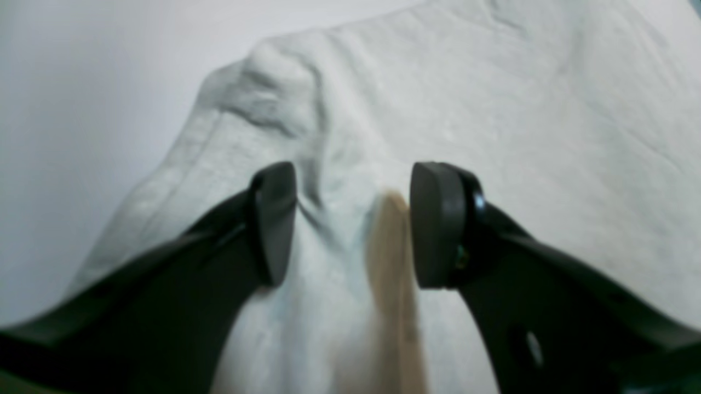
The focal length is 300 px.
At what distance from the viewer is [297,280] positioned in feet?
0.380

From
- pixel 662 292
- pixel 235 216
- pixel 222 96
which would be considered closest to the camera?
pixel 235 216

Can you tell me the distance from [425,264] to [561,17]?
0.651 feet

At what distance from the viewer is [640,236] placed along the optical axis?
0.171 metres

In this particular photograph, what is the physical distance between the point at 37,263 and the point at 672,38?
1.297ft

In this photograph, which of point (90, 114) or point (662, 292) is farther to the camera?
point (662, 292)

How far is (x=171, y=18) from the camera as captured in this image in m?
0.119

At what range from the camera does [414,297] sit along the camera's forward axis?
0.413 ft

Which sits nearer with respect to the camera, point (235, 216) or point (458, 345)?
point (235, 216)

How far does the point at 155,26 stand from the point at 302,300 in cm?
12.2

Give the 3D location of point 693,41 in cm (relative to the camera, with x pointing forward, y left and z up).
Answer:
(22.9, -26.8, 12.6)

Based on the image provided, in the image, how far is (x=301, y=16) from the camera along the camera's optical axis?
5.47 inches

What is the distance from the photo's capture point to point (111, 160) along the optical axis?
104 millimetres

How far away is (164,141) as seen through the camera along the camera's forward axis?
112 millimetres

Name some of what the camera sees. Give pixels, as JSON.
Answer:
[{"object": "shirt", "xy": [493, 81]}]

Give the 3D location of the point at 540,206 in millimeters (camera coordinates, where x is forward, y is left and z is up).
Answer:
(159, -98, -3)

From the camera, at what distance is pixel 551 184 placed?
0.536ft
